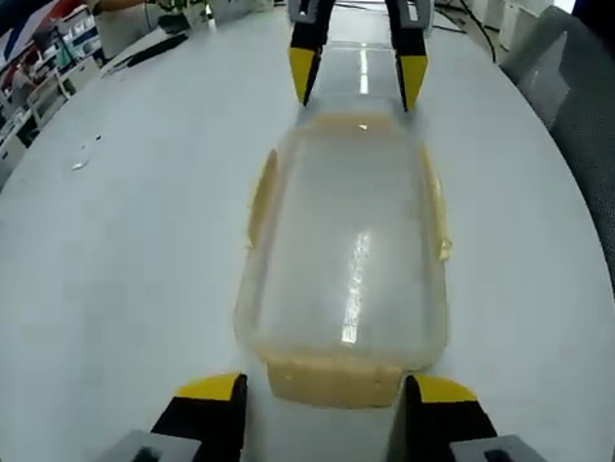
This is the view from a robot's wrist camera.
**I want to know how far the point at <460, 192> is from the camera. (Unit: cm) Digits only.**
17.0

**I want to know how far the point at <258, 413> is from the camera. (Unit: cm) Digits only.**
11.5

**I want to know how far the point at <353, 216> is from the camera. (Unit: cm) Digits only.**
16.7

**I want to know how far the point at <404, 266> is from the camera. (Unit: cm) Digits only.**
14.7

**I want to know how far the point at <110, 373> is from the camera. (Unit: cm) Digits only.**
13.1

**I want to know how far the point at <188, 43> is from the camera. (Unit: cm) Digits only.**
48.6

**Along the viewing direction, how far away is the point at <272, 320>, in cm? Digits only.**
14.0

